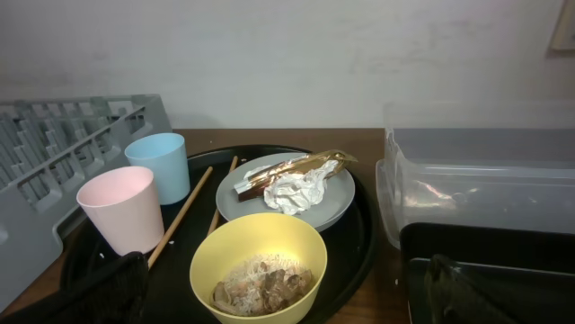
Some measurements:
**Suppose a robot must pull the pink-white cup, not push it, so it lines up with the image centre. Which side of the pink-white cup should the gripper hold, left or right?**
right

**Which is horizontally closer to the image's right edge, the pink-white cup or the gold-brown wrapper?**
the gold-brown wrapper

